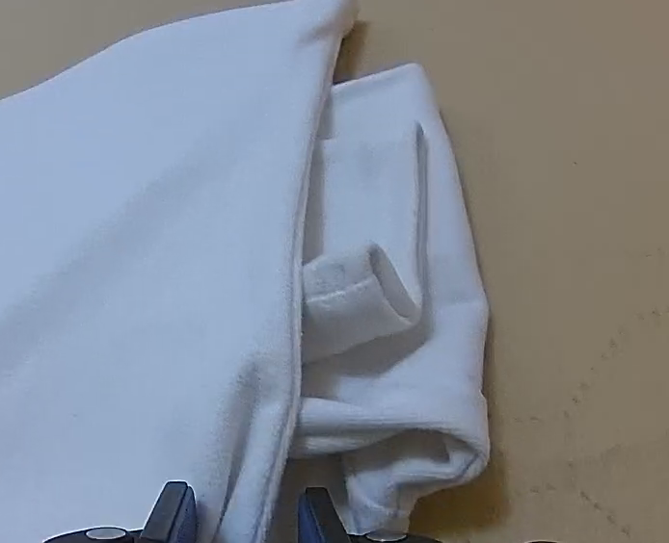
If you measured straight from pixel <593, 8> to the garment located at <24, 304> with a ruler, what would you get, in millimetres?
260 millimeters
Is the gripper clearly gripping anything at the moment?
No, its fingers look open and empty.
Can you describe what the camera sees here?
A piece of white fabric, which looks like a folded garment, lies on a plain tan surface. Some folded parts with hemmed ends stick out on its right side. Two dark gripper fingers show at the bottom edge of the view.
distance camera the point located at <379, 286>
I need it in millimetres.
162 millimeters
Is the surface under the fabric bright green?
No, the surface is a tan or light brown colour.
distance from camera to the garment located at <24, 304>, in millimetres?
189 millimeters
